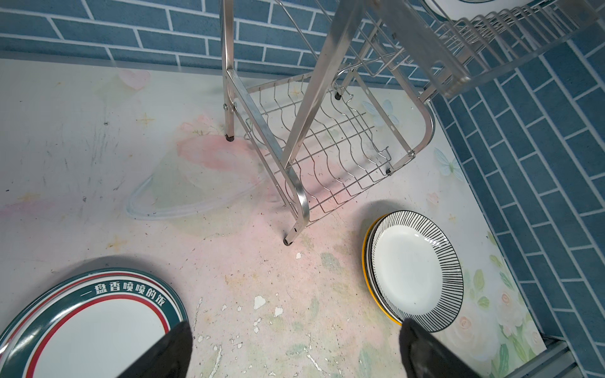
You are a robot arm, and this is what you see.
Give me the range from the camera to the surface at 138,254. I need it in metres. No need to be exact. About 0.32 m from the camera.
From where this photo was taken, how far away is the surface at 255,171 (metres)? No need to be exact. Looks like 0.41 m.
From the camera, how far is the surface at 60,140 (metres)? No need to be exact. The surface at 60,140 sits about 0.34 m away.
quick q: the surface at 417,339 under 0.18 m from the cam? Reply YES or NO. YES
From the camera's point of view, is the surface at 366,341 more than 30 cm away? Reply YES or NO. YES
